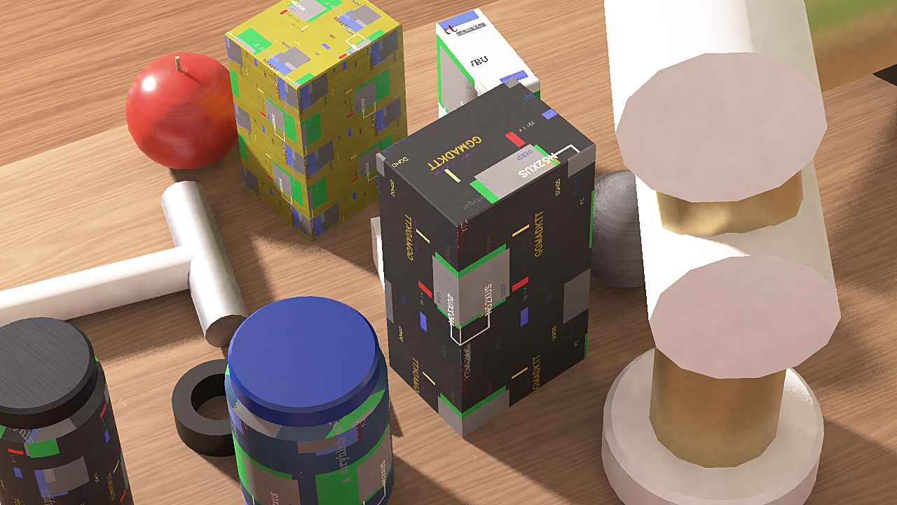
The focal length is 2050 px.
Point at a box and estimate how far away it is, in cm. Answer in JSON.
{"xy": [317, 106], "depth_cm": 113.5}
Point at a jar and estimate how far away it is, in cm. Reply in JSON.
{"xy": [310, 406], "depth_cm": 98.1}
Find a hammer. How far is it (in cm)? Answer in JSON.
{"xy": [149, 275], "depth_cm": 116.0}
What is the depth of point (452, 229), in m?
0.988
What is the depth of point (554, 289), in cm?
107.6
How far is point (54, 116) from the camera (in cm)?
240.2
